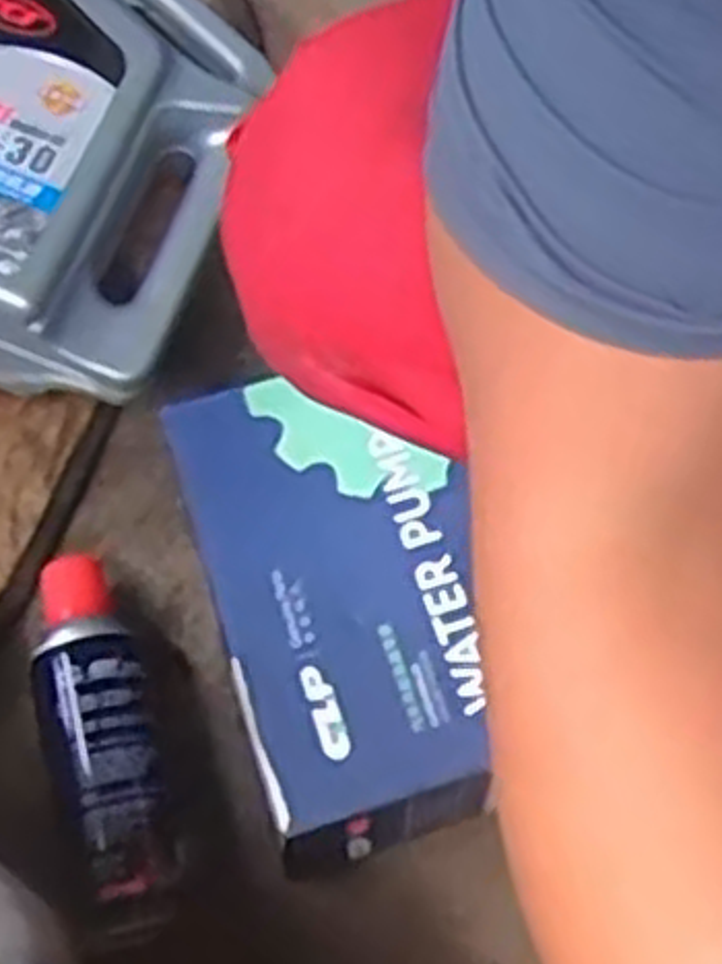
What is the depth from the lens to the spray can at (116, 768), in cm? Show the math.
Opposite edges: (60, 555), (145, 930)
Actual size parallel to the image plane ≈ 19.1 cm
Apparent size = √((145 − 60)² + (930 − 555)²) = 385 px
Focal length ≈ 1320 px
Distance from the camera = focal length × actual size ÷ apparent size = 1320 × 19.1 ÷ 385 = 65.5 cm
